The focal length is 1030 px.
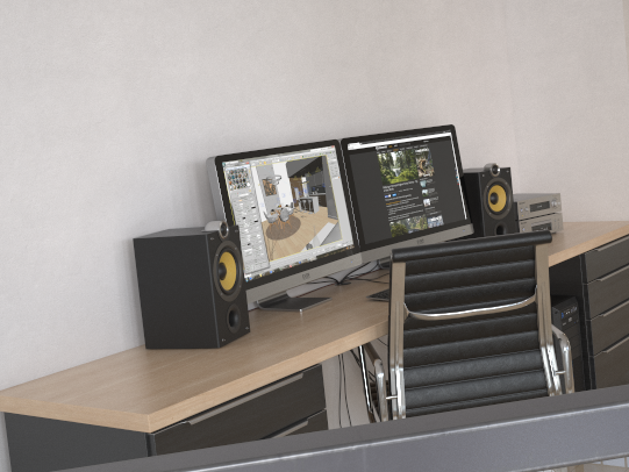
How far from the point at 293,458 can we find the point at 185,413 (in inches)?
63.5

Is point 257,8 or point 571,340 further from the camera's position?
point 571,340

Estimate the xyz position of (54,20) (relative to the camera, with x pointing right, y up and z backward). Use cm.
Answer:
(-72, 60, -288)

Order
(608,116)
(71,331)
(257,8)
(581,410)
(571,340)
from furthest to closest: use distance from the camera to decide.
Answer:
(608,116)
(571,340)
(257,8)
(71,331)
(581,410)

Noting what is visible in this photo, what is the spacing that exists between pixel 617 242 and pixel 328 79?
1.53 metres

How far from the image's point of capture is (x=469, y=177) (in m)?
4.28

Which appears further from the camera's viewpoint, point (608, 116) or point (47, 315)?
point (608, 116)

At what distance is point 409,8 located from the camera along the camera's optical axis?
4272mm

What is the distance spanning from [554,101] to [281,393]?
2671 mm

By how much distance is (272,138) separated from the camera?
3586mm

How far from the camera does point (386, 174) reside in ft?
12.8

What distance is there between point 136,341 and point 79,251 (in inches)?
13.3

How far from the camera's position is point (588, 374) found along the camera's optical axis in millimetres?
4265

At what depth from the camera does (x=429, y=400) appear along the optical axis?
2.99m

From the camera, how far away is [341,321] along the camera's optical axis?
3.14 m

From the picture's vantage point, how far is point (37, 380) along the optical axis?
111 inches

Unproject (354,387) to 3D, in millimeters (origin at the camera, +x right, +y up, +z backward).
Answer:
(151, -574, -3940)

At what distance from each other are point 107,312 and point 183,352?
0.86 ft

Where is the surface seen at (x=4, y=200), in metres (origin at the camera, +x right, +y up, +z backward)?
(-0.81, 0.09, -2.75)

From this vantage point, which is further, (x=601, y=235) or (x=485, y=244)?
(x=601, y=235)

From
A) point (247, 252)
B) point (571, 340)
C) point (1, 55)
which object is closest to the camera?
point (1, 55)

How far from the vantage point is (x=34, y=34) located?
283 cm

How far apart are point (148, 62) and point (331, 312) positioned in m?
0.97
